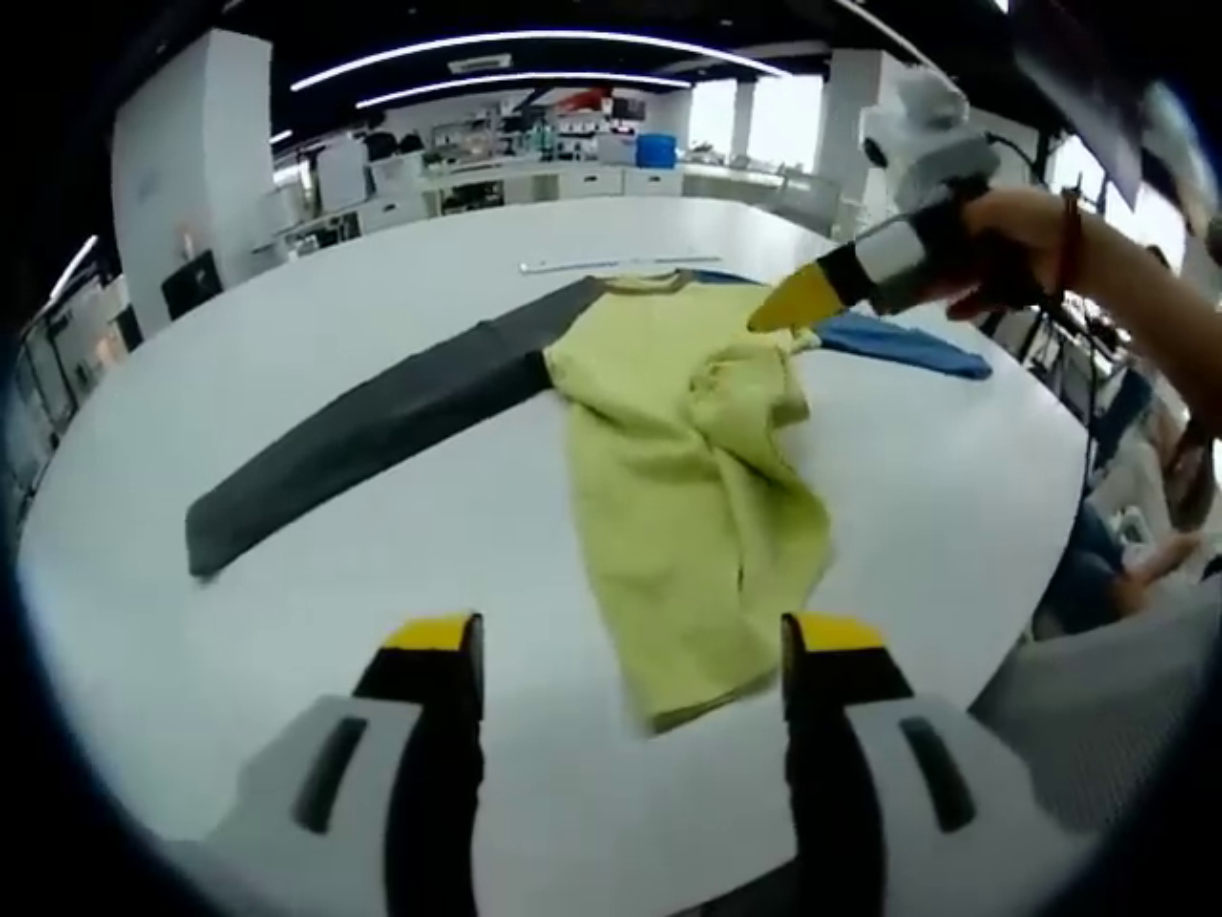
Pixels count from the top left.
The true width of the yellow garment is 12.3 cm.
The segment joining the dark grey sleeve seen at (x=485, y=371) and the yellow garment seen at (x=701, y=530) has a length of 19.2 cm.
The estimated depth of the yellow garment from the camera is 20.1 cm.
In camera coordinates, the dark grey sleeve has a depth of 28.3 cm.
